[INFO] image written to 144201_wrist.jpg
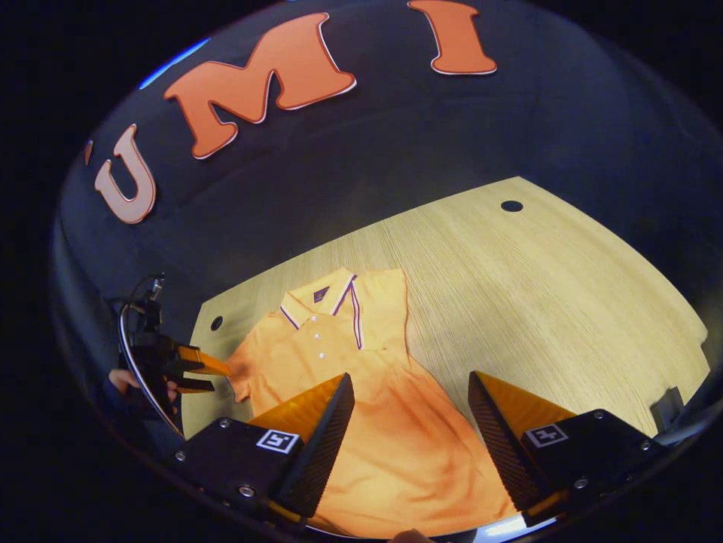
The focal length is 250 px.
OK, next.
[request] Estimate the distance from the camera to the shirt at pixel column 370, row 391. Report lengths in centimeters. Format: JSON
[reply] {"answer_cm": 27.6}
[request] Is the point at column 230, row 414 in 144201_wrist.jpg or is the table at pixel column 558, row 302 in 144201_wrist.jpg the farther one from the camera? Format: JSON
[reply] {"answer": "point at column 230, row 414 in 144201_wrist.jpg"}
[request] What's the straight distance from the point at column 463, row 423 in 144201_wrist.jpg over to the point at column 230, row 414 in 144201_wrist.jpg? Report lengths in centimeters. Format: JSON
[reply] {"answer_cm": 39.8}
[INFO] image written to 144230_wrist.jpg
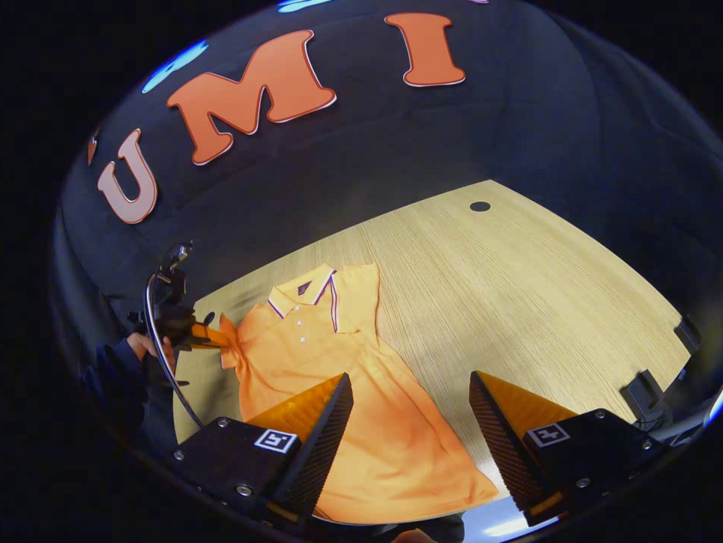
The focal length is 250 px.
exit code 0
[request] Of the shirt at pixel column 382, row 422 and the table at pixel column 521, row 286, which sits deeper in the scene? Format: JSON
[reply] {"answer": "table"}
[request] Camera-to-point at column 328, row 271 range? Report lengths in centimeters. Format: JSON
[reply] {"answer_cm": 51.7}
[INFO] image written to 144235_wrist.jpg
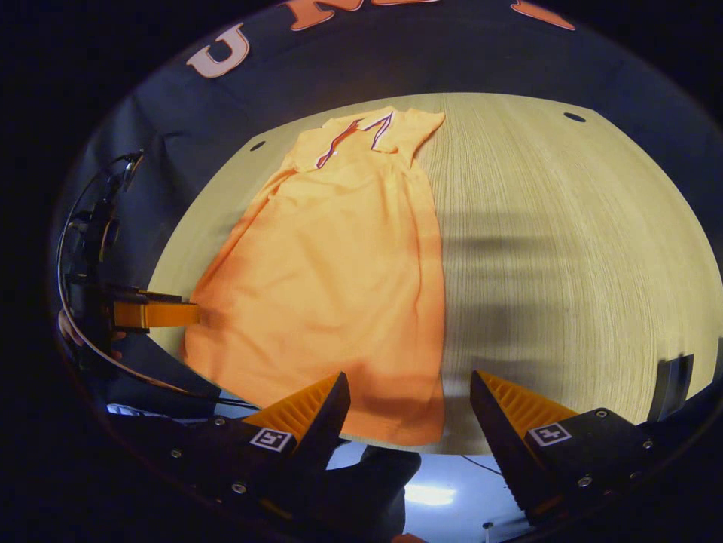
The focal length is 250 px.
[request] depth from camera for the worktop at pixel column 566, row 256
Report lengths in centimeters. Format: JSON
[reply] {"answer_cm": 15.4}
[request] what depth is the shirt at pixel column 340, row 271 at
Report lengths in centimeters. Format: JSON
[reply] {"answer_cm": 22.1}
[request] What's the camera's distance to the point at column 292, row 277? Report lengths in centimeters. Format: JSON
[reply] {"answer_cm": 23.6}
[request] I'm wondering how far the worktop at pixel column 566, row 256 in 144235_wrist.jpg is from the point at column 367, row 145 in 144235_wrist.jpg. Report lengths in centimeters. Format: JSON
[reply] {"answer_cm": 31.9}
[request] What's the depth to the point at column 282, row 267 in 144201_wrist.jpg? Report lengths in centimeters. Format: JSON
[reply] {"answer_cm": 61.7}
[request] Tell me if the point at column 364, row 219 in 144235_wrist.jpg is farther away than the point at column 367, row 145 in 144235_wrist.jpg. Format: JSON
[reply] {"answer": false}
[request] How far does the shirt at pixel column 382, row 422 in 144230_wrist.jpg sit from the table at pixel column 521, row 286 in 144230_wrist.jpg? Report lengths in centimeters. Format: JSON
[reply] {"answer_cm": 30.0}
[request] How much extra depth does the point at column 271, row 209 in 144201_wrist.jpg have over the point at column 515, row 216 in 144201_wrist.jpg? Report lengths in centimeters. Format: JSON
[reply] {"answer_cm": 8.4}
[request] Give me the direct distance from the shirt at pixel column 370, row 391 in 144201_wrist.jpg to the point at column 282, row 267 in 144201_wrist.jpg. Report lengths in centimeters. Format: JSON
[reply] {"answer_cm": 44.4}
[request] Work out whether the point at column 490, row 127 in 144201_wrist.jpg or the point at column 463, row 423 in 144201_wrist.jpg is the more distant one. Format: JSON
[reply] {"answer": "point at column 490, row 127 in 144201_wrist.jpg"}
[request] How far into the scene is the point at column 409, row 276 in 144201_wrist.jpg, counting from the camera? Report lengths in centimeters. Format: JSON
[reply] {"answer_cm": 41.8}
